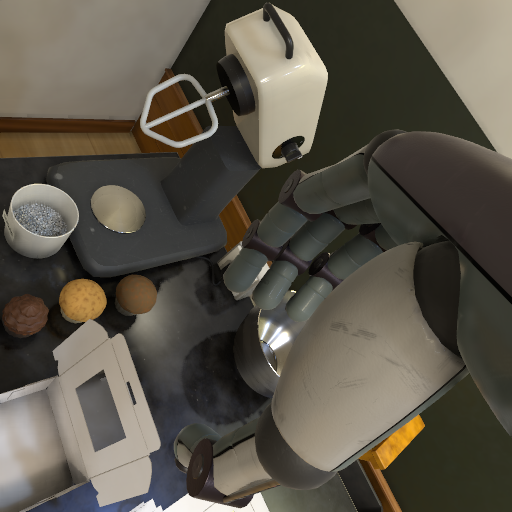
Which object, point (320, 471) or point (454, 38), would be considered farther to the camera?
point (454, 38)

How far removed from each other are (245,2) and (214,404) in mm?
1354

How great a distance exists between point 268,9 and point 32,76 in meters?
1.320

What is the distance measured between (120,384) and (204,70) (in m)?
1.497

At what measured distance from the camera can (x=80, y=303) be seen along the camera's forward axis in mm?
708

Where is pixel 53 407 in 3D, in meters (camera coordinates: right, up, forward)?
(-0.306, -0.229, 0.672)

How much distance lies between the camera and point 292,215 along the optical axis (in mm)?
181

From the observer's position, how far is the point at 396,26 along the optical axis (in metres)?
1.200

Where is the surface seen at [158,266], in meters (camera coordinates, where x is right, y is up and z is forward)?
(-0.200, -0.021, 0.911)

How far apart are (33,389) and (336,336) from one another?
2.239 feet

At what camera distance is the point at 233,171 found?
83.3cm

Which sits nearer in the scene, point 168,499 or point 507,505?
point 168,499

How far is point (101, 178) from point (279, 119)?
0.393 metres

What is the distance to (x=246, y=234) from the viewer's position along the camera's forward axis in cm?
20.2

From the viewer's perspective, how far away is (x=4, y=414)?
640 millimetres

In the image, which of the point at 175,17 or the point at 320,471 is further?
the point at 175,17

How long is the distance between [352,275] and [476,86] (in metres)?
1.209

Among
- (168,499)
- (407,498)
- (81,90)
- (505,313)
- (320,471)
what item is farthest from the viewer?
(81,90)

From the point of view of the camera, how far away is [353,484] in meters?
1.560

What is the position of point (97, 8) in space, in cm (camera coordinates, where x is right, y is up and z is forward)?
(-52.0, 81.3, 146.2)

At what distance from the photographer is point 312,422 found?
0.094 meters

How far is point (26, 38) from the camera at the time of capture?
1.440 m

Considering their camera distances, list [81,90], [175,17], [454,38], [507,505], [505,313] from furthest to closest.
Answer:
[81,90], [175,17], [507,505], [454,38], [505,313]
